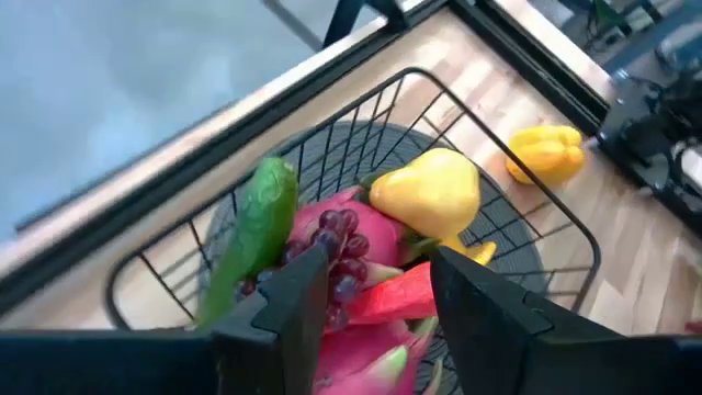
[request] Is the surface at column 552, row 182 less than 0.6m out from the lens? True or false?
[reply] true
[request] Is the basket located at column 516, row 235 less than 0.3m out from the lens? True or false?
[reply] false
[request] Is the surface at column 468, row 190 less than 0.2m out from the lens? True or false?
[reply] false
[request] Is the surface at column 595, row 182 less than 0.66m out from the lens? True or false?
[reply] true
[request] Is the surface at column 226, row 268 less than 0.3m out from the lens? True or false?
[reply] true
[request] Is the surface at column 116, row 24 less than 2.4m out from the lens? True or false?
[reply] true
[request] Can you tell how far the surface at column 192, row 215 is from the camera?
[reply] 0.207m
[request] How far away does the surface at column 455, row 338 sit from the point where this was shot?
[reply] 0.087m
